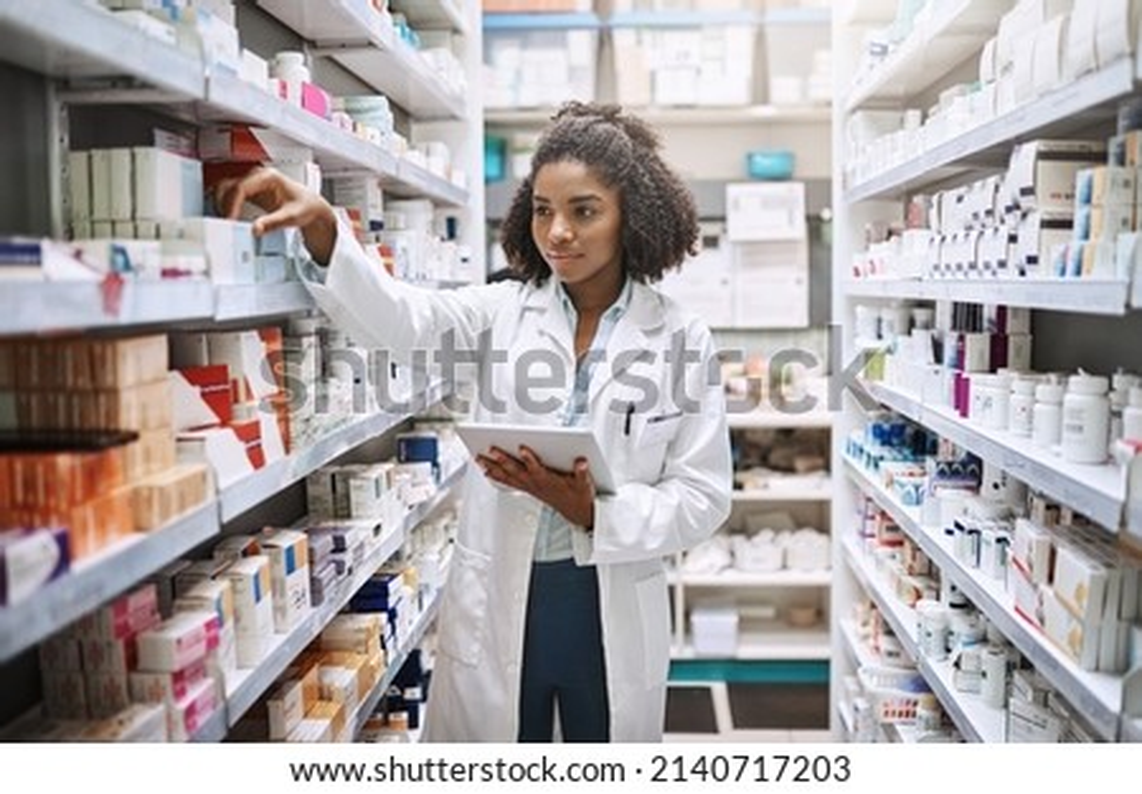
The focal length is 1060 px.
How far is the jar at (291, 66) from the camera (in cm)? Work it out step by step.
Edges: (271, 68), (309, 69)
True size ≈ 6.8 cm
Size in pixels = sqrt((309 - 271)^2 + (69 - 68)^2) = 38 px
Distance from the camera = focal length * true size / size in pixels = 1060 * 6.8 / 38 = 189.7 cm
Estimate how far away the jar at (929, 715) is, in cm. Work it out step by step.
Edges: (929, 693), (929, 732)
True size ≈ 10.2 cm
Size in pixels = 732 - 693 = 39 px
Distance from the camera = focal length * true size / size in pixels = 1060 * 10.2 / 39 = 277.2 cm
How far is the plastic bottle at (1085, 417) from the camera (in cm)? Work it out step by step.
Edges: (1087, 373), (1083, 464)
True size ≈ 14.4 cm
Size in pixels = sqrt((1087 - 1083)^2 + (464 - 373)^2) = 91 px
Distance from the camera = focal length * true size / size in pixels = 1060 * 14.4 / 91 = 167.7 cm
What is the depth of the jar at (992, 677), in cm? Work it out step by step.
Edges: (996, 647), (992, 707)
True size ≈ 12.8 cm
Size in pixels = sqrt((996 - 992)^2 + (707 - 647)^2) = 60 px
Distance from the camera = focal length * true size / size in pixels = 1060 * 12.8 / 60 = 226.1 cm
